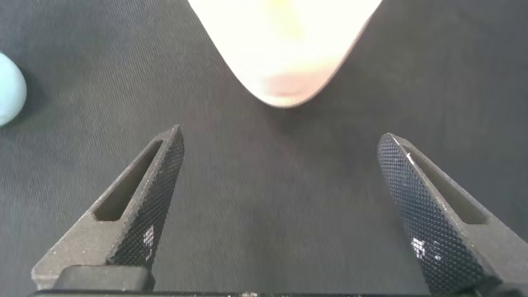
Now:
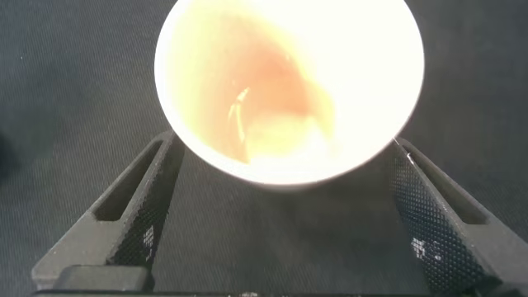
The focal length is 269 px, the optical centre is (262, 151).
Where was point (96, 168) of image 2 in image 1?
[117, 99]
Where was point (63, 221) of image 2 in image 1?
[92, 144]
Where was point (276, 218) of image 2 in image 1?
[280, 136]
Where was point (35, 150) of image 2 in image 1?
[61, 84]
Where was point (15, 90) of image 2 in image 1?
[35, 30]
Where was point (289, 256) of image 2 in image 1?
[291, 166]
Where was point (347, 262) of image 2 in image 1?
[341, 170]
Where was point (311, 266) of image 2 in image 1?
[310, 174]
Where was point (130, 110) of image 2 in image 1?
[144, 46]
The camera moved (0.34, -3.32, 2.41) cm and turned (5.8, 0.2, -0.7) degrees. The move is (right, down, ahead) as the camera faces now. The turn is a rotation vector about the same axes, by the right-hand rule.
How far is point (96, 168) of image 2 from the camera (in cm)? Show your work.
Same point in image 1: (117, 99)
Lens distortion: small
Corrected for the turn = (117, 99) rotated by (-5.8, -0.2, 0.7) degrees = (118, 125)
Disparity in y = 125 - 168 = -43 px
Pixels from centre = 125 - 151 = -26 px
Depth = (focal length * move down - pixels from centre * move ahead) / disparity = (269 * (-3.32) - (-26) * 2.41) / (-43) = (-893.08 - (-62.66)) / (-43) = -830.42 / (-43) = 19.3 cm
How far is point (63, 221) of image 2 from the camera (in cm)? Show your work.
Same point in image 1: (92, 144)
Lens distortion: small
Corrected for the turn = (92, 144) rotated by (-5.8, -0.2, 0.7) degrees = (90, 169)
Disparity in y = 169 - 221 = -52 px
Pixels from centre = 169 - 151 = 18 px
Depth = (focal length * move down - pixels from centre * move ahead) / disparity = (269 * (-3.32) - 18 * 2.41) / (-52) = (-893.08 - 43.38) / (-52) = -936.46 / (-52) = 18.0 cm
